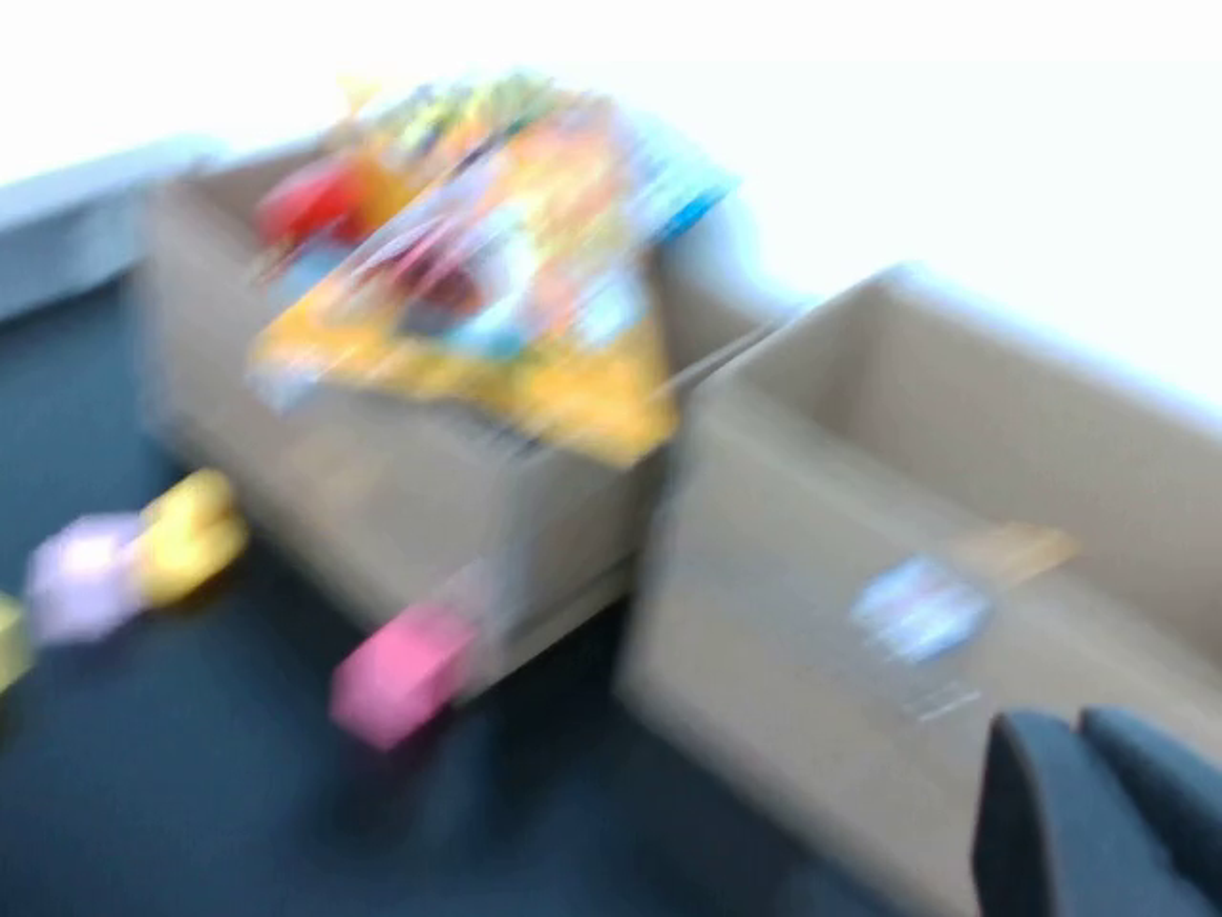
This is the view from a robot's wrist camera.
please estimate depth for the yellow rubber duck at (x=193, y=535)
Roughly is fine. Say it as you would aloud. Sixty-two centimetres.
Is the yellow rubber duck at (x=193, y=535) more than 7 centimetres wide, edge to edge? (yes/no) No.
